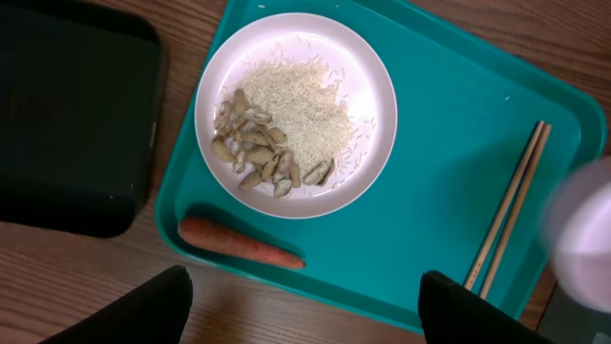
**Question:** Which way should the camera pan to bring the carrot to the middle of the frame: right or left?
**Answer:** Left

**Question:** Camera's-eye view: which sideways move, right or left, would risk hitting the carrot?
**Answer:** Left

